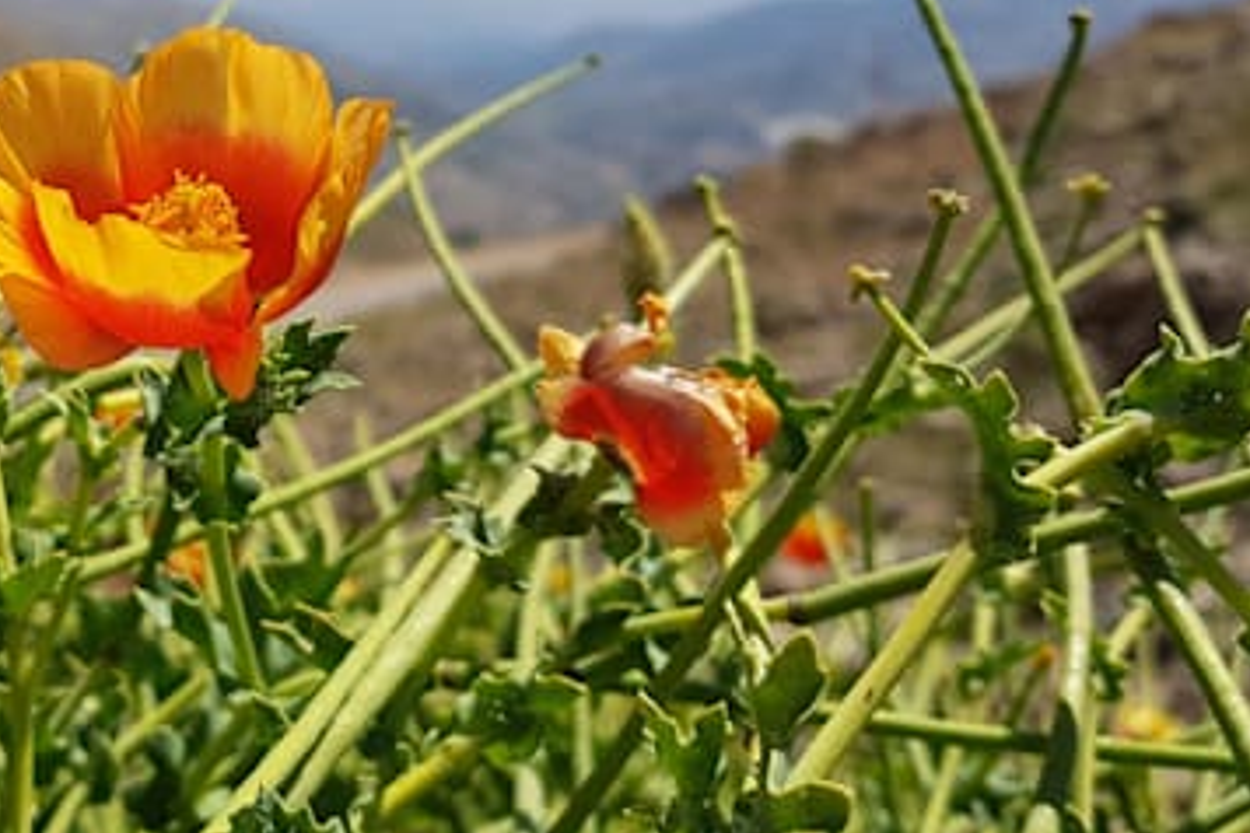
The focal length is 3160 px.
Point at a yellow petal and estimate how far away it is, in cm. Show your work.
Pixel: (330, 204)
Edge pixels: (278, 316), (376, 103)
Size in pixels = √((376 − 278)² + (316 − 103)²) = 234 px
Actual size ≈ 3.3 cm
Depth = focal length × actual size ÷ size in pixels = 3160 × 3.3 ÷ 234 = 44.6 cm
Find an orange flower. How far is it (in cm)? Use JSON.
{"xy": [162, 197], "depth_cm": 47.7}
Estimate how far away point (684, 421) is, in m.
0.421
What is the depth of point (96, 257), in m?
0.435
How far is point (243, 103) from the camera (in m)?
0.481
